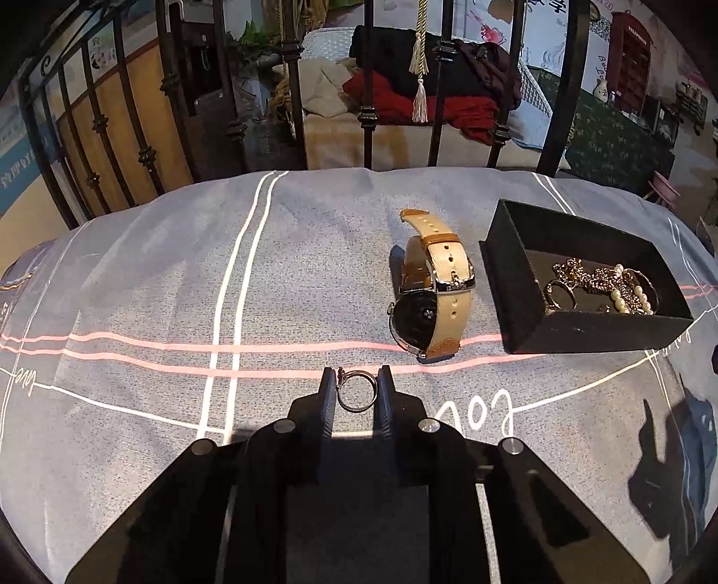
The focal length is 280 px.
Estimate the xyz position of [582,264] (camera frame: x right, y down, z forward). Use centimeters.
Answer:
(19.0, -3.3, 17.5)

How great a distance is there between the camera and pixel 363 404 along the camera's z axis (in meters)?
0.120

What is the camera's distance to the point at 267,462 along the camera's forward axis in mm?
63

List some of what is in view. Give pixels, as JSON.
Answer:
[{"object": "small ring", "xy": [356, 395]}]

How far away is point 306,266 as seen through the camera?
0.167 m

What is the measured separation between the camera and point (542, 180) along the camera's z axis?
0.252 metres

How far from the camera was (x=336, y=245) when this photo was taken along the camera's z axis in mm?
176

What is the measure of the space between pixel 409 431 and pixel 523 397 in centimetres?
8.3

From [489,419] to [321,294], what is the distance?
113 millimetres

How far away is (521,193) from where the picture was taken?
23.1 centimetres

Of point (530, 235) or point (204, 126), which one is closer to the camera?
point (530, 235)

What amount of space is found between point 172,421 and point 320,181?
0.220m

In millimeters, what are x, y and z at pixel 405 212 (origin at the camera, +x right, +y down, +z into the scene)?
(26, -49, 143)

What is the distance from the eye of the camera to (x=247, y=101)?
4.072 feet

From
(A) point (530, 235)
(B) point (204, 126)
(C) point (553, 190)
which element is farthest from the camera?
(B) point (204, 126)

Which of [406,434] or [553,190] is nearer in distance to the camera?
[406,434]

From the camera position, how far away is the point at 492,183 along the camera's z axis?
237 mm

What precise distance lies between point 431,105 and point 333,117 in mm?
351
